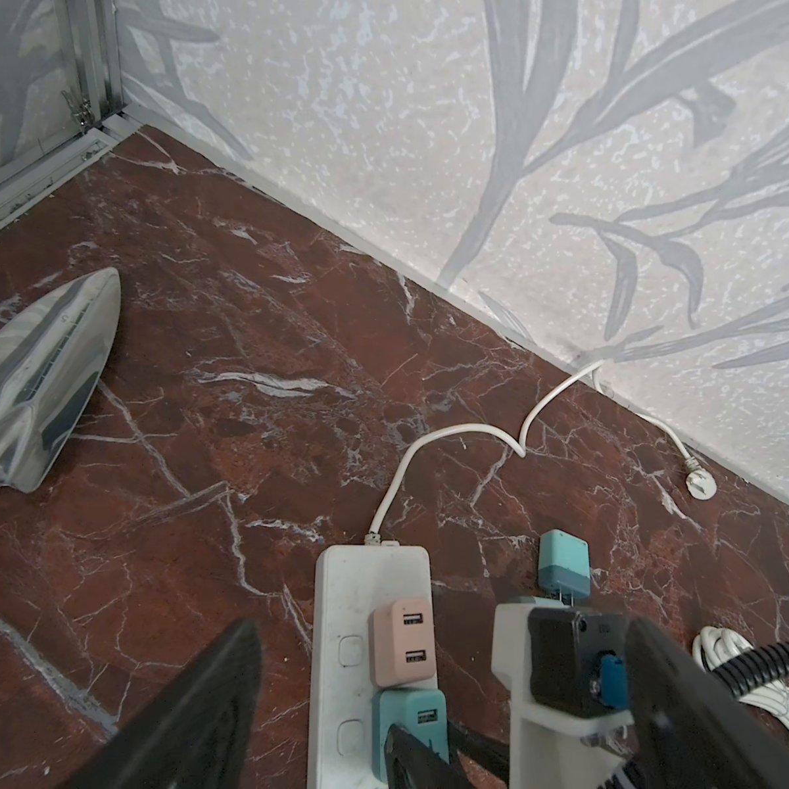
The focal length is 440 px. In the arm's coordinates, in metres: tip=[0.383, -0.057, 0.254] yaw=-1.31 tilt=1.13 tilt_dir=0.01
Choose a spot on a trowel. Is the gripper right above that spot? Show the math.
Trowel: pixel (18, 382)
Spot straight below the gripper: (256, 689)
Error right in the image ≈ -0.178 m
Error up in the image ≈ 0.148 m
Image right, in the arm's axes = (cos(yaw), sin(yaw)) = (cos(-1.31), sin(-1.31)) = (0.258, -0.966)
Image up, in the arm's axes = (-sin(yaw), cos(yaw)) = (0.966, 0.258)
Move = error right × image right + error up × image up = -0.178 × (0.258, -0.966) + 0.148 × (0.966, 0.258) = (0.097, 0.210) m
Goal = tip + move = (0.383, -0.057) + (0.097, 0.210) = (0.480, 0.153) m
Distance to move = √(0.097² + 0.210²) = 0.231 m
Lined up (within 0.02 m)? 0.231 ≥ 0.02, so no
